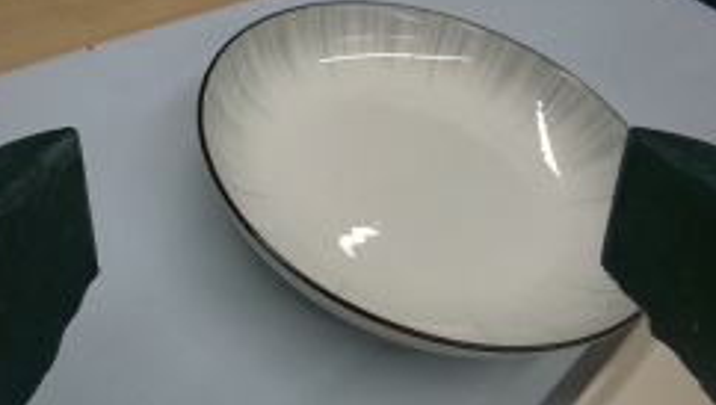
Input: what is distance of the dish at (412,172) to the camera
Measure in mm. Roughly is fine. Spell it out.
Output: Two hundred seventy-six millimetres
Input: Pixel (137,291) — depth, in mm? Roughly is fine. Spell it out.
Output: Two hundred two millimetres
Input: How much distance separates the camera from pixel (356,28), in mm? Roughly is fine. Spell it out.
Output: Two hundred ninety-one millimetres
Input: Tell me the distance from the camera to pixel (72,223). Measure in mm. Roughly is fine. Spell it out.
Output: Eighty-six millimetres
Input: Of the two, pixel (323,19) and pixel (137,220), which is closest to the camera?
Output: Pixel (137,220)
Input: Camera distance of pixel (244,184), in mm? Roughly is fine. Spell it out.
Output: Two hundred thirty-six millimetres
Input: What distance separates pixel (560,131) from the camera, in mm? Roughly is fine. Spell it out.
Output: Two hundred ninety-one millimetres
